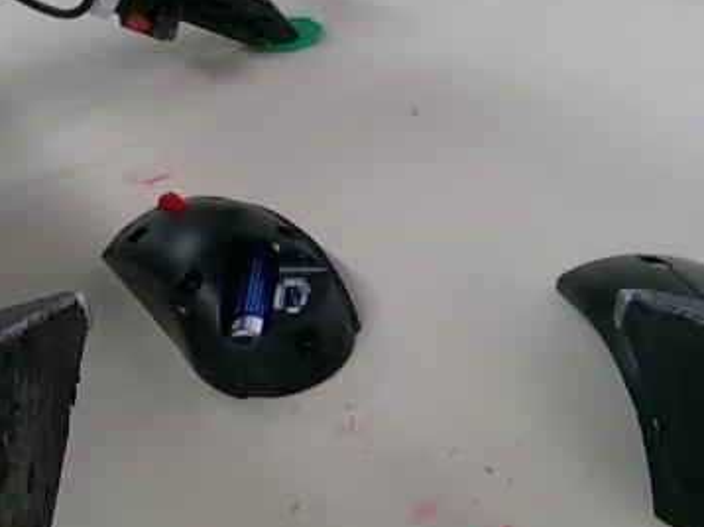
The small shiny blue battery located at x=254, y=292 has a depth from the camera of 10.1 inches.
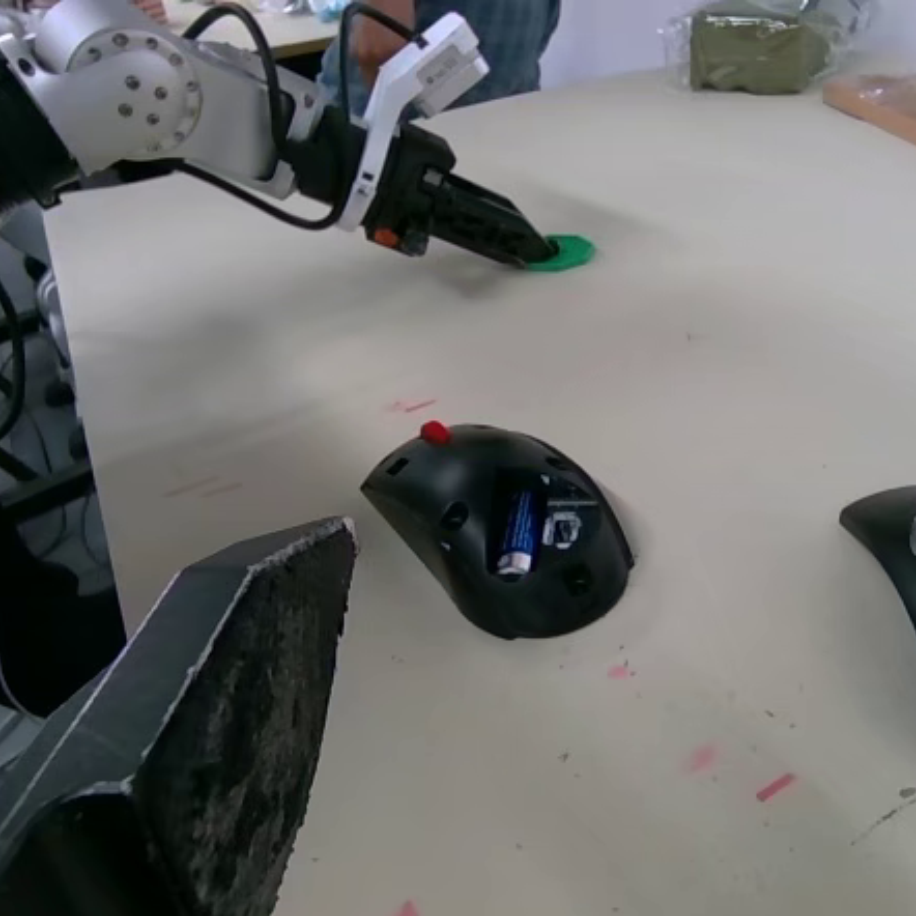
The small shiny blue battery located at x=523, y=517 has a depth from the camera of 10.1 inches.
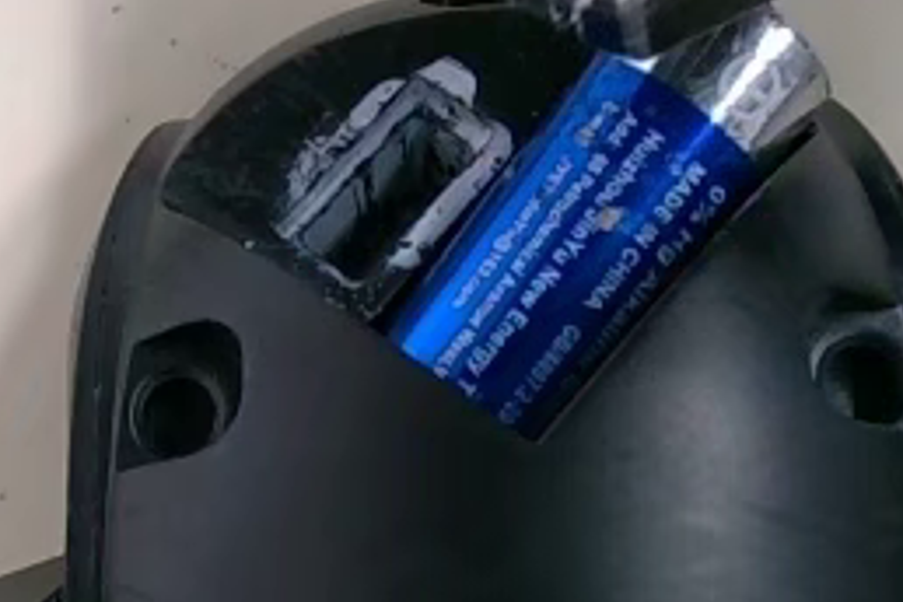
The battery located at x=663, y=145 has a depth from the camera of 3.4 inches.
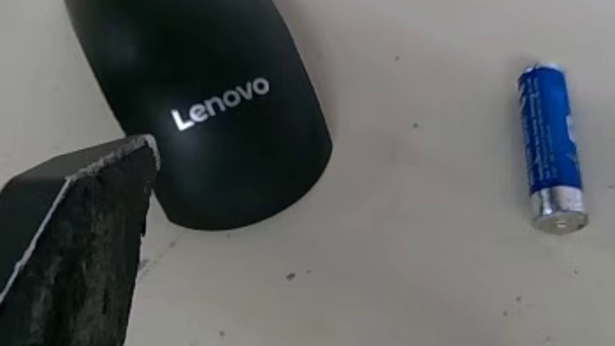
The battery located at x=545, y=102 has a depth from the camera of 7.4 inches.
